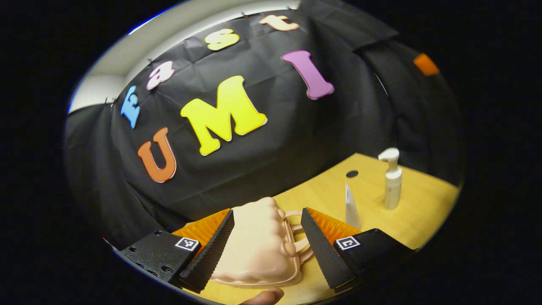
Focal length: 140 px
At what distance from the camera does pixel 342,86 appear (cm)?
Depth: 51.0 centimeters.

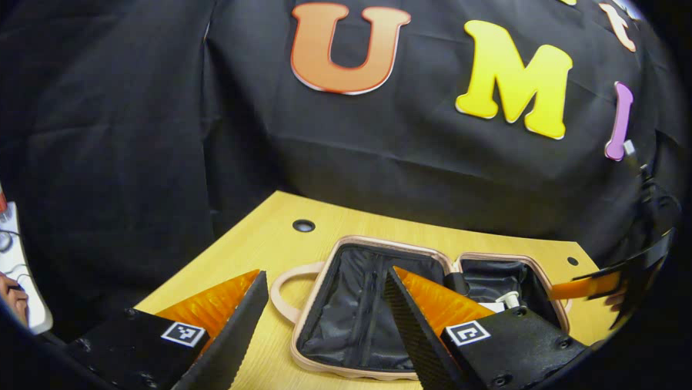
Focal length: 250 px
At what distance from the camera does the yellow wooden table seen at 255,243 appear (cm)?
Depth: 44.2 centimeters.

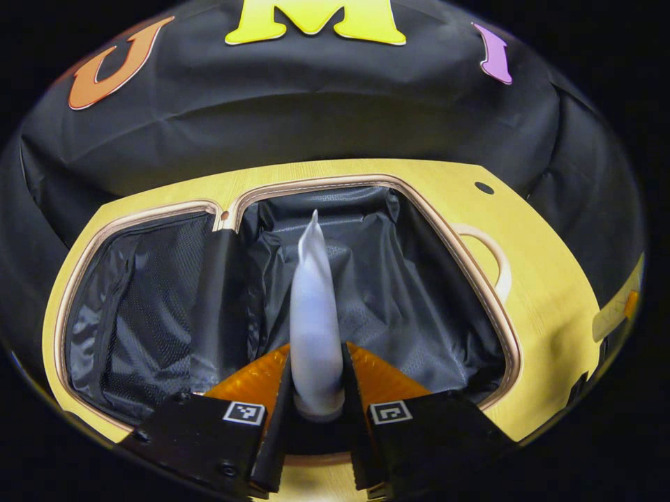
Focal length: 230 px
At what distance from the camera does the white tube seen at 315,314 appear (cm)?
Depth: 13.2 centimeters.

